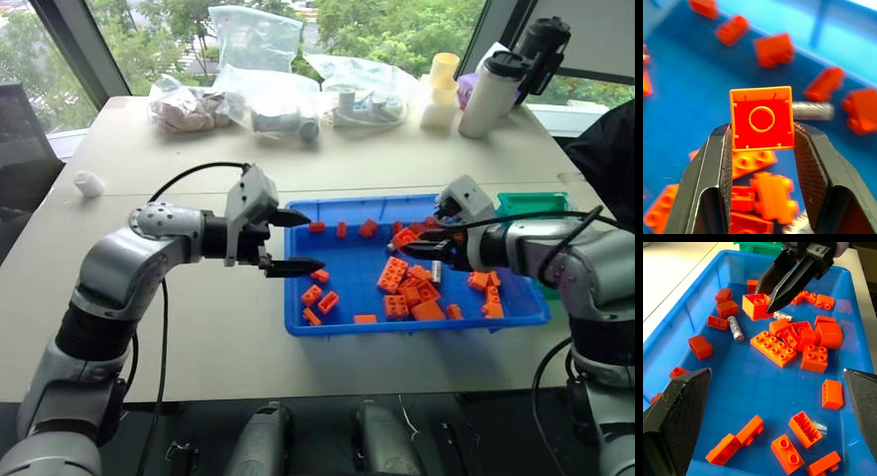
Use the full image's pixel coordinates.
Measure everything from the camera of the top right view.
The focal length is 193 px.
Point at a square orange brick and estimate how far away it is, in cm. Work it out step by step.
Position in the image: (762, 118)
Edges: (760, 88), (764, 149)
Span in the image = sqrt((764 - 760)^2 + (149 - 88)^2) = 61 px
Physical span: about 3.1 cm
Distance = focal length * physical span / span in the image = 193 * 3.1 / 61 = 9.8 cm
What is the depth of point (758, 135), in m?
0.099
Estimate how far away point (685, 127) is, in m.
0.175
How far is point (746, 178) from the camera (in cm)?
15.5
